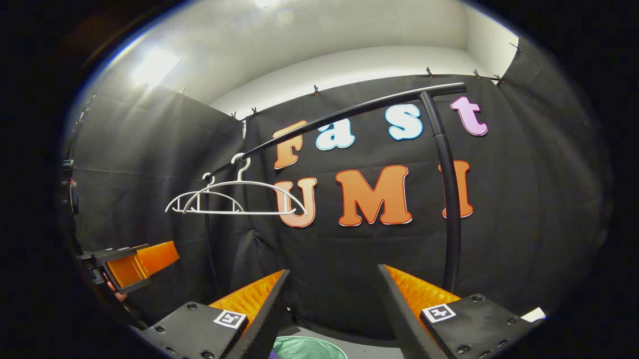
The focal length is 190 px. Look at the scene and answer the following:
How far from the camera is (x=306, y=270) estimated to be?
97.2 cm

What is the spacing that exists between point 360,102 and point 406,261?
3.513 feet

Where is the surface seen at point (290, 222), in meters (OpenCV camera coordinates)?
(-0.178, 0.299, 1.085)

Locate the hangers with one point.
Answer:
[247, 208]

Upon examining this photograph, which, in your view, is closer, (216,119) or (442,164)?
(442,164)

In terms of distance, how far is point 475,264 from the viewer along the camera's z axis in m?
0.543

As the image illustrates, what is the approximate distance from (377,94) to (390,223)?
88.3cm

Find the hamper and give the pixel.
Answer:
[310, 350]

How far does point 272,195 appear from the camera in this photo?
1238 millimetres

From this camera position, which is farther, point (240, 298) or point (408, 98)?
point (408, 98)

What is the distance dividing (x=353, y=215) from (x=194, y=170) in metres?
1.118

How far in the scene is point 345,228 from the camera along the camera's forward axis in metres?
0.913

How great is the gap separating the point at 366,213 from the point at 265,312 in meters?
0.855

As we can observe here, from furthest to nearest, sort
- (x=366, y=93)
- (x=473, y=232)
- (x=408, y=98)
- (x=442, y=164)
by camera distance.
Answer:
(x=366, y=93) → (x=473, y=232) → (x=408, y=98) → (x=442, y=164)

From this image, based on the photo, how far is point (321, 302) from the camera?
88.4 cm

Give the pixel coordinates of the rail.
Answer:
[350, 109]

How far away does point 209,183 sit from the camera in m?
0.818

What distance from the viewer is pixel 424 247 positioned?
2.293 ft

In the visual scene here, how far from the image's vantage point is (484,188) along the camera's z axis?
0.609 metres

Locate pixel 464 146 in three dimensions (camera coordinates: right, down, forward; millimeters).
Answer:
(733, -209, 696)
